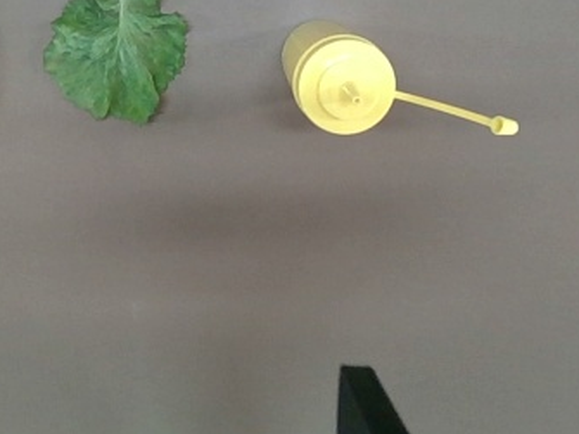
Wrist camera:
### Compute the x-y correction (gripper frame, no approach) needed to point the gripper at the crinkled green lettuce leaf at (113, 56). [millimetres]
left: 54 millimetres and up: 81 millimetres

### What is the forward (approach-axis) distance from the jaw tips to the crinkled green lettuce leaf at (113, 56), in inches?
16.8 inches

